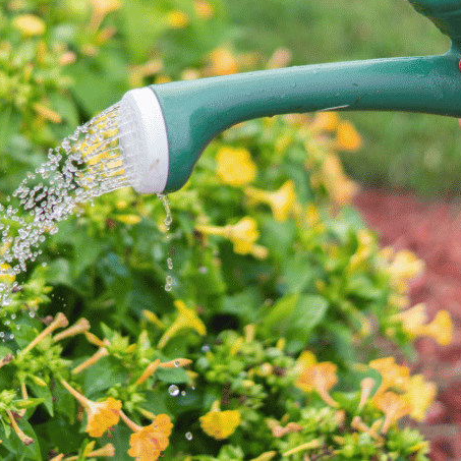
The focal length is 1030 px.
estimated depth of the watering can spout: 73.9 cm.
more distant: the plastic nozzle or the yellow flower @ (239, 236): The yellow flower.
grip width for the yellow flower @ (239, 236): 3.4 cm.
larger in reality the watering can spout or the yellow flower @ (239, 236): The watering can spout.
length of the plastic nozzle: 7.4 cm.
